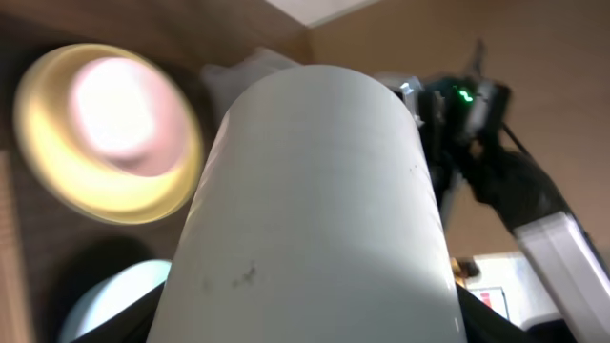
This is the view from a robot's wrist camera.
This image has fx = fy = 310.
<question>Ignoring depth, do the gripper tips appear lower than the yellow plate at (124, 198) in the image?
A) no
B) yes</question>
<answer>B</answer>
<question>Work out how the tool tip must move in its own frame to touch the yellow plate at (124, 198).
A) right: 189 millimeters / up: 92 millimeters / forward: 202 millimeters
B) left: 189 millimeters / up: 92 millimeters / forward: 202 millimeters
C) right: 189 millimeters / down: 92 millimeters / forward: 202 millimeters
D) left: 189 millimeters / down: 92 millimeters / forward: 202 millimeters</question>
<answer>D</answer>
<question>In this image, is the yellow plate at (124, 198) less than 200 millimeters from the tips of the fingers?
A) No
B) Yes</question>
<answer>A</answer>
